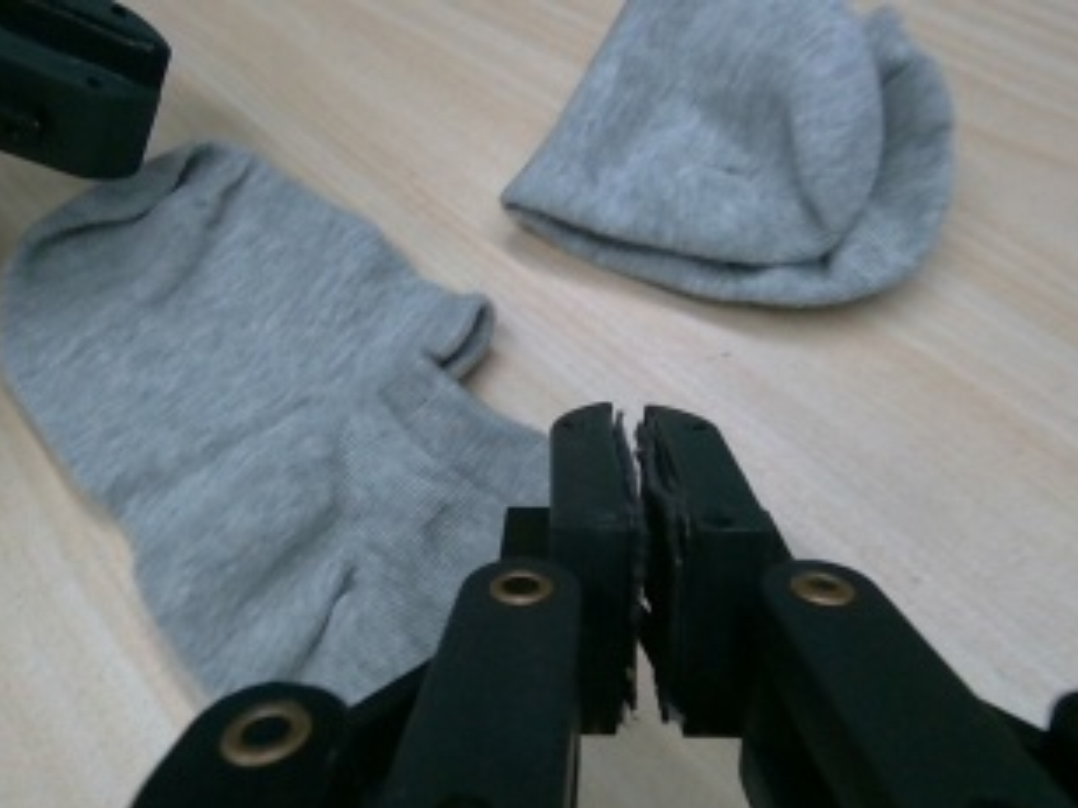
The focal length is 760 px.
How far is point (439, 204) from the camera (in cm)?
18.2
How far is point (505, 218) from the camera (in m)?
0.18
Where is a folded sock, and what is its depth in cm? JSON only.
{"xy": [750, 148], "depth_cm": 16.4}
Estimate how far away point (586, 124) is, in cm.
16.5
